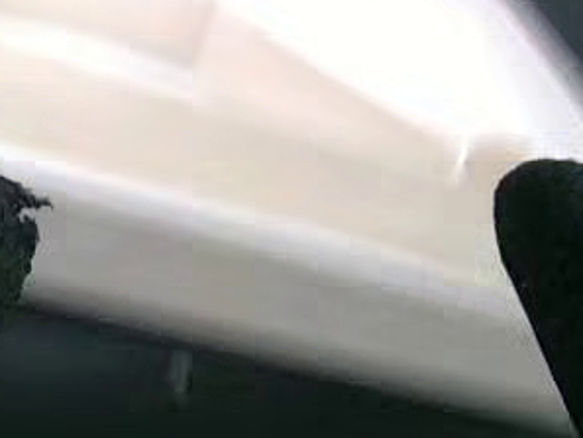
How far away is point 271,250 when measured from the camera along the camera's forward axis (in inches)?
5.57

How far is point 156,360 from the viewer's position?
0.15 meters

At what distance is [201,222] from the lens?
13.6 centimetres

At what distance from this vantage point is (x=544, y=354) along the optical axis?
9.6 cm

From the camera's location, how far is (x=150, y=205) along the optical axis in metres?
0.13

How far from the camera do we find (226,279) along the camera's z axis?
0.468 feet

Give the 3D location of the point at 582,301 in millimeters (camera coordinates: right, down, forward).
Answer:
(29, 8, 86)

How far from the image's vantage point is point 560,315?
0.09 m

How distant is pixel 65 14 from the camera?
0.707 ft

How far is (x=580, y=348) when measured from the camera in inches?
3.42

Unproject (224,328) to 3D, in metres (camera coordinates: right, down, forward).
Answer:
(-0.013, 0.020, 0.149)
